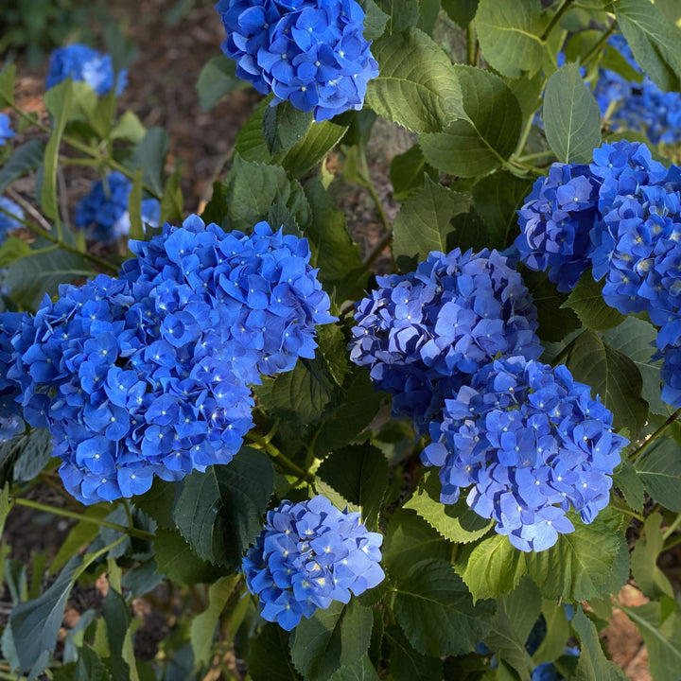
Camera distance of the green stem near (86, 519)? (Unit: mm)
954 millimeters
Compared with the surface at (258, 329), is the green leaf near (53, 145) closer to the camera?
no
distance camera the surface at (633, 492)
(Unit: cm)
79 centimeters
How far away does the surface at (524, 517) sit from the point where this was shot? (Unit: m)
0.72 meters
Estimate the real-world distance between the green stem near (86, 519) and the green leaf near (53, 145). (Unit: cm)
34 centimeters
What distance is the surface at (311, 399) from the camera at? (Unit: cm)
80 centimeters
